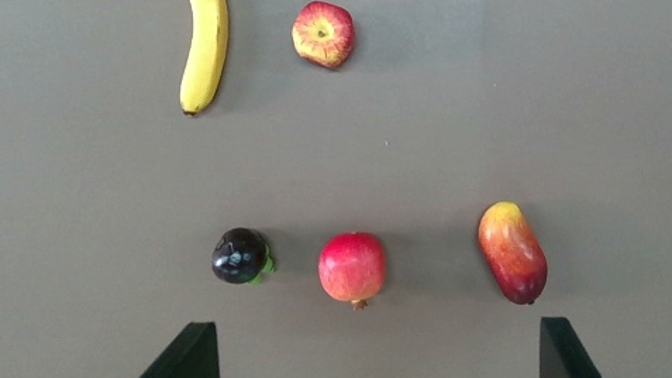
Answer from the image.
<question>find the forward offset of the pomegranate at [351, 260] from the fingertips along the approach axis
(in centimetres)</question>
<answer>42.8 centimeters</answer>
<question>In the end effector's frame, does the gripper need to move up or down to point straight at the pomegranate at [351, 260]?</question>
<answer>down</answer>
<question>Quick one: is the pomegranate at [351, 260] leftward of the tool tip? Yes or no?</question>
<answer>yes</answer>
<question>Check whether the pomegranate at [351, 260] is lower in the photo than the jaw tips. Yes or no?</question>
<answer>no</answer>
